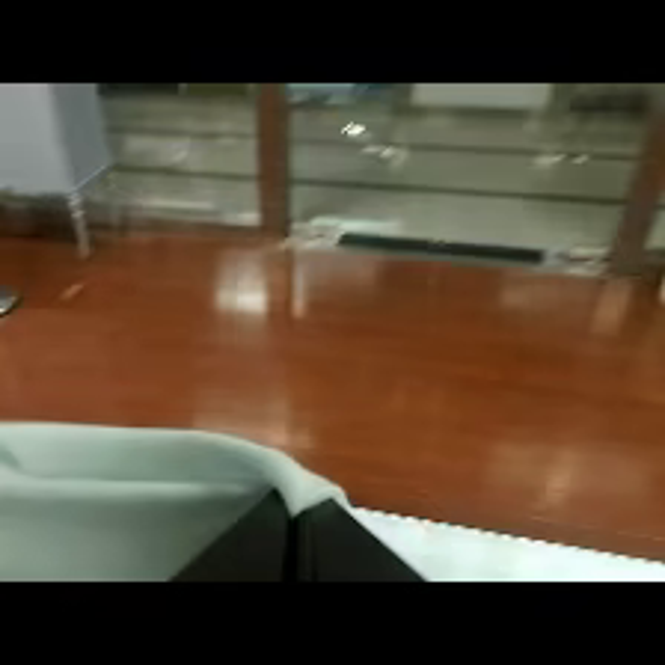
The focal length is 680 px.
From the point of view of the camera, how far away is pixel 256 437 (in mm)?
1025

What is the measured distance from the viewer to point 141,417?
1076 millimetres

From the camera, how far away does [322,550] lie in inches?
5.88

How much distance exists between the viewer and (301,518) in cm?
17.2

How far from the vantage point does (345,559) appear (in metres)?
0.142

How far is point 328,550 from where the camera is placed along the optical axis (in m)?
0.148

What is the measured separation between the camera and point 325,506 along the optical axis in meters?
0.176

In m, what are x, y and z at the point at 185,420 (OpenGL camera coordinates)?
(-0.161, -0.079, -1.064)

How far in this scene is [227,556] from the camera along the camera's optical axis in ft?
0.467

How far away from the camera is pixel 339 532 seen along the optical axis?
157mm
